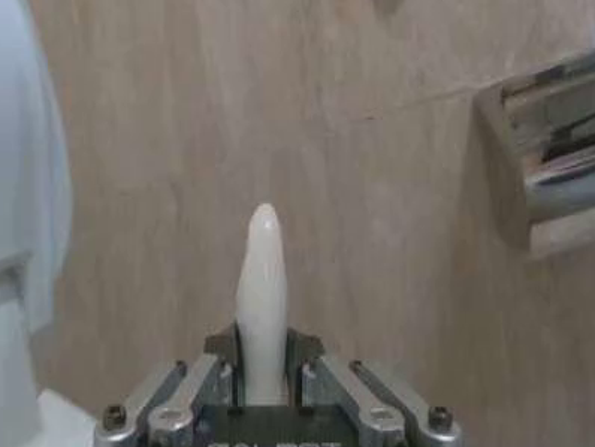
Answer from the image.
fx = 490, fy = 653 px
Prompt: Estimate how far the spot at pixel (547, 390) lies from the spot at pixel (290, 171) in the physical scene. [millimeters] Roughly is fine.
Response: 336 mm

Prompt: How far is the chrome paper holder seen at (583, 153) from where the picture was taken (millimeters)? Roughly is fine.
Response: 474 mm

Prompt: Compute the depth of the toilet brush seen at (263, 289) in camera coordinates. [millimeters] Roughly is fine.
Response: 185 mm

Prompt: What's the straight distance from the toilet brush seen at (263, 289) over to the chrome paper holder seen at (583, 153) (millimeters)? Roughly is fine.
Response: 403 mm

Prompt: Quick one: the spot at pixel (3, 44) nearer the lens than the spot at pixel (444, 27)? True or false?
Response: True

